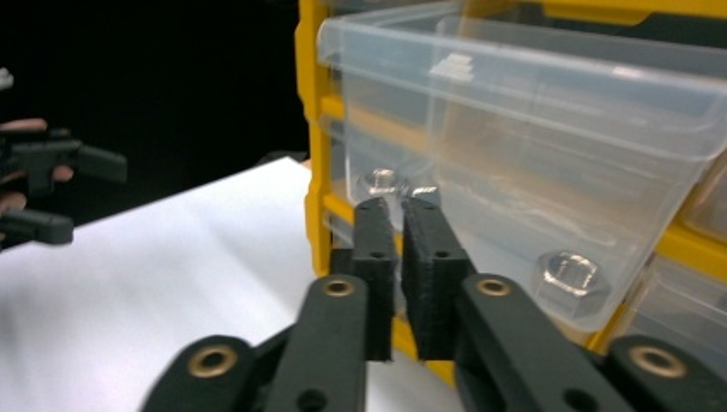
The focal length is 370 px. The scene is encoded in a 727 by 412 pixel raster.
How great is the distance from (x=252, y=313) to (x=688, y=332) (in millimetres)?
344

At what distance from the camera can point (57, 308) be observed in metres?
0.381

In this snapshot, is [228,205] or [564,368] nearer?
[564,368]

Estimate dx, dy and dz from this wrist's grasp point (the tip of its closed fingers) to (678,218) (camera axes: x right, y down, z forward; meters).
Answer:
(0.130, -0.001, 0.050)

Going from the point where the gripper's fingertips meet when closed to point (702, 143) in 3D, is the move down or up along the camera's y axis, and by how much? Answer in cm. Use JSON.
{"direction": "up", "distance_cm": 1.9}

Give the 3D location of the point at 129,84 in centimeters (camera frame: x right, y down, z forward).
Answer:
(-75.5, -39.2, 120.0)

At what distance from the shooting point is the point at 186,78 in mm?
1326

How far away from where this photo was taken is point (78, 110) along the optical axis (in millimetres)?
1128

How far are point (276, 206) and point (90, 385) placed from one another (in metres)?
0.301

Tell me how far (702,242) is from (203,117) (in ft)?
5.034

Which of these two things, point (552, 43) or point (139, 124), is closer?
point (552, 43)

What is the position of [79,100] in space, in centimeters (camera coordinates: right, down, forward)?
(-85.6, -31.9, 111.9)

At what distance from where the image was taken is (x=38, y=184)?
326 millimetres

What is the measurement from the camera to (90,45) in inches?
42.65

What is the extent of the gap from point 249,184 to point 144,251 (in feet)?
0.630

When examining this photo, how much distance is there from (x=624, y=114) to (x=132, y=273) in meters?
0.483

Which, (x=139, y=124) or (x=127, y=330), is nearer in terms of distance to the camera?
(x=127, y=330)

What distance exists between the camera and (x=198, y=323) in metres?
0.372

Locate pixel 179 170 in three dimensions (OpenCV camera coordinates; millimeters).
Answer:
(-720, -138, 1460)

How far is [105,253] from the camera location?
0.455 meters

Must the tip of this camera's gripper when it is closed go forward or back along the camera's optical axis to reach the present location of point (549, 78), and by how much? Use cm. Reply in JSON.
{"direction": "back", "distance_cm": 2.7}

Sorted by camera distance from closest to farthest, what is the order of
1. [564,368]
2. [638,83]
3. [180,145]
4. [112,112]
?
1. [564,368]
2. [638,83]
3. [112,112]
4. [180,145]

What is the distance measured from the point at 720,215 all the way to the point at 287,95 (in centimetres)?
170.6

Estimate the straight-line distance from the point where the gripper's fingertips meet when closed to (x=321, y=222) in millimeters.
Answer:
262

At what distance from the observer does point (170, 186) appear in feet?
4.780

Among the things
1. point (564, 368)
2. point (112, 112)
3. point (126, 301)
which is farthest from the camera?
point (112, 112)

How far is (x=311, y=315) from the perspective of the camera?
6.6 centimetres
